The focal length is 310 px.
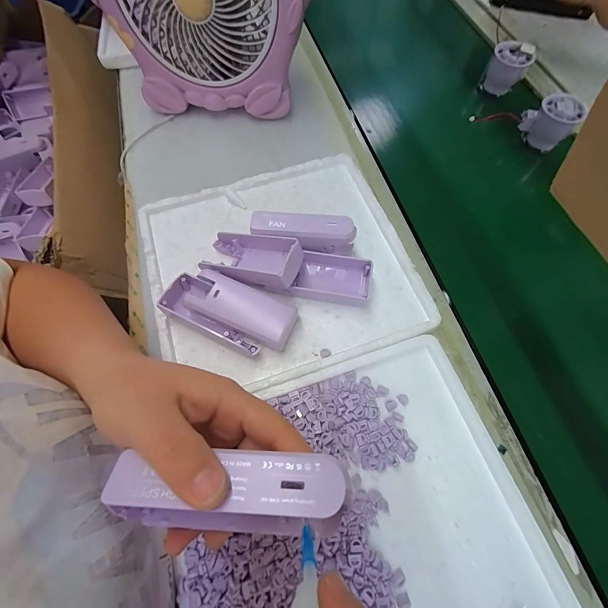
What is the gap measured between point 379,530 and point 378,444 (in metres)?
0.06

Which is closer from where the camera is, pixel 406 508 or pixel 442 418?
pixel 406 508

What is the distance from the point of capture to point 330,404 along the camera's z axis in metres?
0.28

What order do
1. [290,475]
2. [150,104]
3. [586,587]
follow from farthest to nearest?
1. [150,104]
2. [586,587]
3. [290,475]

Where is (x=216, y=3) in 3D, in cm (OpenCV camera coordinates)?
(-10.1, -34.8, 36.3)

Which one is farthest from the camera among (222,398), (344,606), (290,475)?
(222,398)

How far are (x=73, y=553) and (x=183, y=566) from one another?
104mm

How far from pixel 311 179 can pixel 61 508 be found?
0.38 metres

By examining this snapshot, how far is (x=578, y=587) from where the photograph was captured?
0.812ft

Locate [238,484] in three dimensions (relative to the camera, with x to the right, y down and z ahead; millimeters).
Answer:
(-28, 78, 135)

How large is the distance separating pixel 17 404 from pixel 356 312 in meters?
0.27

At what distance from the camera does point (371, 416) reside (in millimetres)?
282

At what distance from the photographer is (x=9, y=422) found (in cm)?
17.0

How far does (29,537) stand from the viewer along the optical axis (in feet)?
0.50

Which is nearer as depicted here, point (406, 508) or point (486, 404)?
point (406, 508)

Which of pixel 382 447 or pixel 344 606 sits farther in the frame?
pixel 382 447

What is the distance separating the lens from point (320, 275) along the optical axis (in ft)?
1.12

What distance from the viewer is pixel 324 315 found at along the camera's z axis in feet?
1.06

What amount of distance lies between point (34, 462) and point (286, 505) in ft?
0.46

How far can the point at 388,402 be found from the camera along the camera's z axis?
0.29m

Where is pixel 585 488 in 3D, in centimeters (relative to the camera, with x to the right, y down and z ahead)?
(52.0, 34.2, 57.8)

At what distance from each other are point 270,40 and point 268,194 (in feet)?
0.62

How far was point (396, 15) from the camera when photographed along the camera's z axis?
52.19 inches
